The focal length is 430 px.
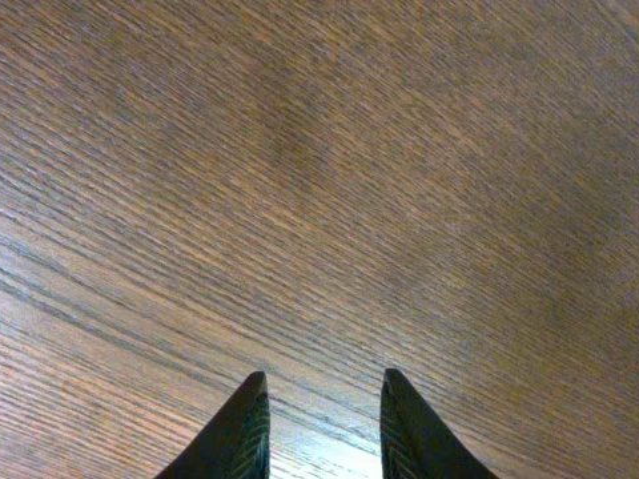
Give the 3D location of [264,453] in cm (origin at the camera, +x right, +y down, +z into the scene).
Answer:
(-1.1, 4.3, 8.7)

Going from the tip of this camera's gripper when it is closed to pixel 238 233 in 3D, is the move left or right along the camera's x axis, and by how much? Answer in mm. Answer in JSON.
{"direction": "left", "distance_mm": 25}

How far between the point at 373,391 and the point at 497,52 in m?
0.12

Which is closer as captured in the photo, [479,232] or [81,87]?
[81,87]

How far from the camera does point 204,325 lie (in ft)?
0.44

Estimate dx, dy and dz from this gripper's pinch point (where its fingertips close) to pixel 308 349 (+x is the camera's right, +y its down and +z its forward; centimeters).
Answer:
(-0.5, 0.1, 4.4)

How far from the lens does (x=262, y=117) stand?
125 mm

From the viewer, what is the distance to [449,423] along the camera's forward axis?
152 mm

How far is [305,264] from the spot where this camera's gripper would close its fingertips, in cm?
4.7

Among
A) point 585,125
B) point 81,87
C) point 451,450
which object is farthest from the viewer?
point 585,125

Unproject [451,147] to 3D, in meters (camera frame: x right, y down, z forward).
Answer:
(0.041, -0.029, 0.134)

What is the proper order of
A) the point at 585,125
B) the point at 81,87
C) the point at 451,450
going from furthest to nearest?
the point at 585,125 > the point at 81,87 > the point at 451,450

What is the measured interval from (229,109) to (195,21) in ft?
0.08

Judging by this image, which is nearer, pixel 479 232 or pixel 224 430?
pixel 224 430

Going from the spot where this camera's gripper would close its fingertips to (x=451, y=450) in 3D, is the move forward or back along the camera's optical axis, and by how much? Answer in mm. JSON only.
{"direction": "back", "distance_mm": 34}

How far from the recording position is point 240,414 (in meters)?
0.07

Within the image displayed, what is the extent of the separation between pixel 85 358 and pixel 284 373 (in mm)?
60

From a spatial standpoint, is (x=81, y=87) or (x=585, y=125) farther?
(x=585, y=125)

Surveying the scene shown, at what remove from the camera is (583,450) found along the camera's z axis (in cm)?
16.2

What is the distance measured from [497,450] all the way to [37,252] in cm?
16.7

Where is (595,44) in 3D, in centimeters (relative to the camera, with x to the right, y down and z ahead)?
(8.8, -6.2, 13.5)

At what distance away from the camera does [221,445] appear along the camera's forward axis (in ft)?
0.21

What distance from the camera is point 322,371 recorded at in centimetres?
14.1

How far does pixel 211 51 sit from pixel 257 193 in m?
0.04

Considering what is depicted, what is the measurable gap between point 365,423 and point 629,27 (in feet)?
0.51

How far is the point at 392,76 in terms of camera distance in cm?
12.8

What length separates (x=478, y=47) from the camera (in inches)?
5.11
